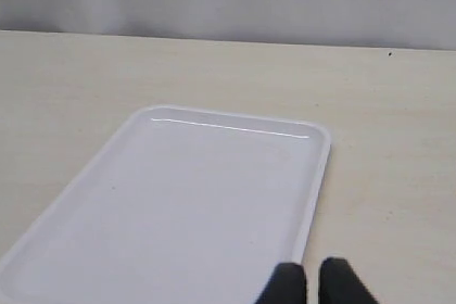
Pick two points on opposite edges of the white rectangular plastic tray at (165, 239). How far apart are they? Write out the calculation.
Physical size ~ 19.0 cm
Opposite edges: (56, 200), (305, 241)
Size in pixels = sqrt((305 - 56)**2 + (241 - 200)**2) = 252 px
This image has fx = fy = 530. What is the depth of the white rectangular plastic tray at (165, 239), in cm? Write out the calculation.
Distance = focal length * physical size / size in pixels = 530 * 19.0 / 252 = 40.0 cm
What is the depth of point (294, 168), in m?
0.462
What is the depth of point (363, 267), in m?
0.372
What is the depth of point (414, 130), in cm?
52.4
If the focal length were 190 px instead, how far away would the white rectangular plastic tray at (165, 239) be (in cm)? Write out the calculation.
Distance = focal length * physical size / size in pixels = 190 * 19.0 / 252 = 14.3 cm
